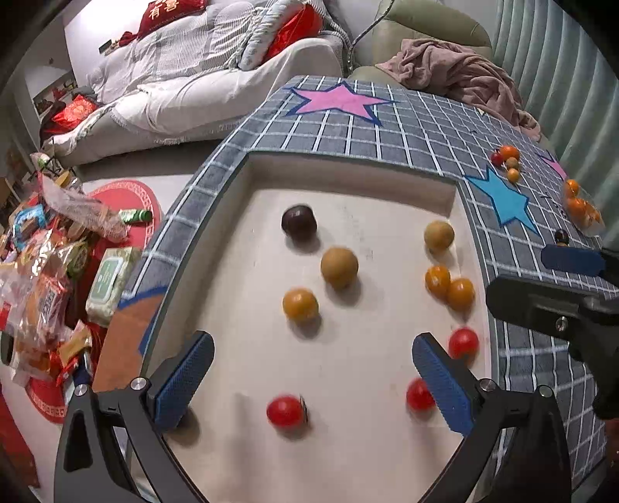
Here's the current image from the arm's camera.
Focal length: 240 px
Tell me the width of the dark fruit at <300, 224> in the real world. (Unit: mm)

25mm

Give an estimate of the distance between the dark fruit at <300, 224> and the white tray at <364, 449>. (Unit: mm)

159mm

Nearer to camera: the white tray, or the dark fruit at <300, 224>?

The white tray

